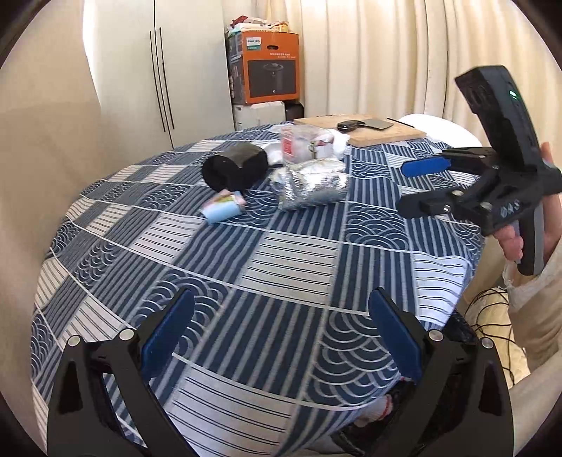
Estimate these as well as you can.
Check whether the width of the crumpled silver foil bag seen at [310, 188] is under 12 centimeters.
Yes.
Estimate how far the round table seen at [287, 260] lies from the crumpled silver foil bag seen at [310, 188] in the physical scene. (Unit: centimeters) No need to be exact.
8 centimeters.
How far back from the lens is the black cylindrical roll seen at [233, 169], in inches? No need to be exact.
10 inches.
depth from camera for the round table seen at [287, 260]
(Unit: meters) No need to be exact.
0.19 meters.
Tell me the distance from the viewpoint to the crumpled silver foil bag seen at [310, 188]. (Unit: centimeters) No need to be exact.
22 centimeters.
